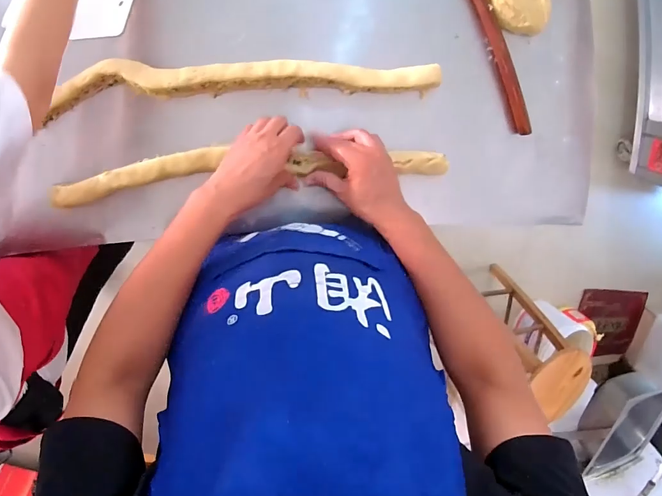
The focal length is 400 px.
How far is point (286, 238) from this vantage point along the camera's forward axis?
0.49 meters

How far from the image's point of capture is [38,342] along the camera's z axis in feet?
1.46

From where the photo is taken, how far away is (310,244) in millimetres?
469

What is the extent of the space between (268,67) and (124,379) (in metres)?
0.43

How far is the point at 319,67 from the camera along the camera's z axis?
0.52 m

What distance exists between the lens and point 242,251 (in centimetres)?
47.8

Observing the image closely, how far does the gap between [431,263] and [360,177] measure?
0.448 feet

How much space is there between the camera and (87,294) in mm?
730

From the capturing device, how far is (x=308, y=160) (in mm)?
548

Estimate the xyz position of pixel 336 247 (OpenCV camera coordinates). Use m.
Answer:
(0.007, -0.001, 0.473)

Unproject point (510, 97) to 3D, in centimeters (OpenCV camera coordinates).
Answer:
(30.3, -25.6, 57.9)

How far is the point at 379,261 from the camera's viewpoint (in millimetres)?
480

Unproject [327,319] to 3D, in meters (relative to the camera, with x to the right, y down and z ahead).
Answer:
(-0.003, 0.063, 0.348)

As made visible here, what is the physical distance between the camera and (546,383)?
3.197ft
